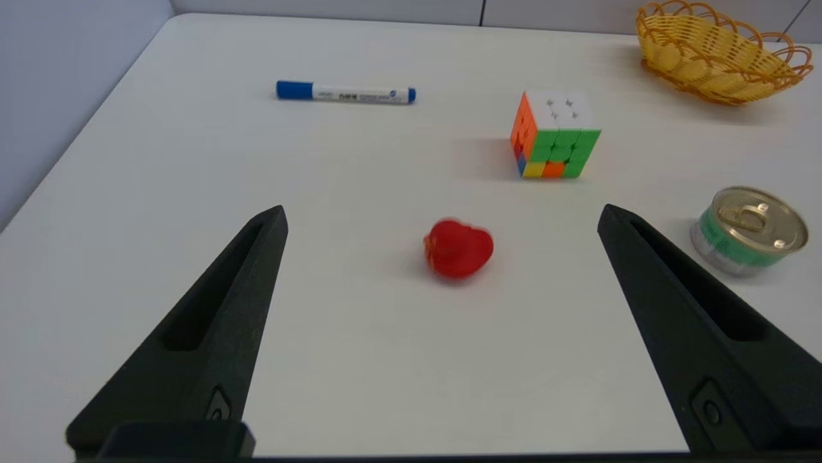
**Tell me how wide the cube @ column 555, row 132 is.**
7.9 cm

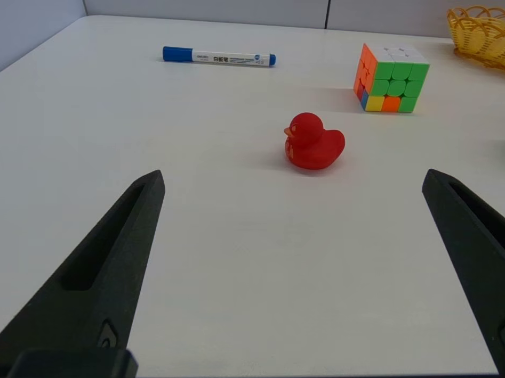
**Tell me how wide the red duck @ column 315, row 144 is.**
4.7 cm

